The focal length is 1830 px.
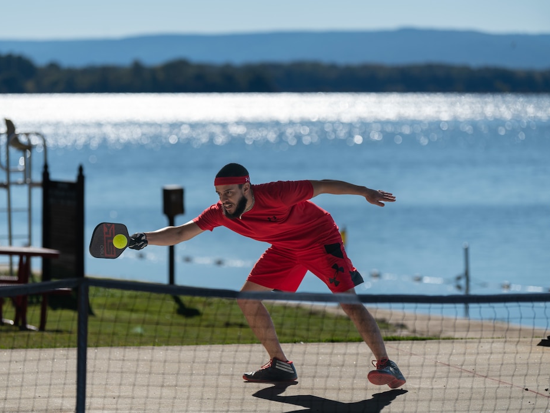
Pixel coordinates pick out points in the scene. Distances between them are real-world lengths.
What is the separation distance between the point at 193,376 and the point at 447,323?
11.2 m

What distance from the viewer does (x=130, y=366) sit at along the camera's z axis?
45.7 feet

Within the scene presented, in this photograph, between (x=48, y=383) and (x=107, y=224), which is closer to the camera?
(x=107, y=224)

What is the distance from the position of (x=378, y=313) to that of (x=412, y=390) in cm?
1304

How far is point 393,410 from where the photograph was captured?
1129 cm

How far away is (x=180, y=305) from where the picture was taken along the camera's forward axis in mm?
24153

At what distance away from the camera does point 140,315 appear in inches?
881

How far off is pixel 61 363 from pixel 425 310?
15.9 meters

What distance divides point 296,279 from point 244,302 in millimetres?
612

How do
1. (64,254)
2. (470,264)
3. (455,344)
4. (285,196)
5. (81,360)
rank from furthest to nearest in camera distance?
(470,264) > (64,254) > (455,344) > (285,196) > (81,360)

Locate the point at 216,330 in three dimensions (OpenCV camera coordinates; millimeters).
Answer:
(-660, 1383, 20482)

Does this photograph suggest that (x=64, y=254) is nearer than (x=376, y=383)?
No

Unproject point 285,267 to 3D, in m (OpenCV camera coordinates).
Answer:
(0.07, 0.42, 12.54)

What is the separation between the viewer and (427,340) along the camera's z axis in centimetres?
1636

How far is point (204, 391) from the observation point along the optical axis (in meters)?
12.3

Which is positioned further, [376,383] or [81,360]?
[376,383]

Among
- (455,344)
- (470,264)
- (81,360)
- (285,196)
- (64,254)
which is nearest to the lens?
(81,360)

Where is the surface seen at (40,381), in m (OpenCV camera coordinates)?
(-1.65, 1.24, 12.92)

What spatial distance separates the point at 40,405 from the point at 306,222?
2132mm

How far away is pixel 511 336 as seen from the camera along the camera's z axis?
17679 mm

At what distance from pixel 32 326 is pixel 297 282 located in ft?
25.4

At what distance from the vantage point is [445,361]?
558 inches

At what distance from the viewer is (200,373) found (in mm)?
13405
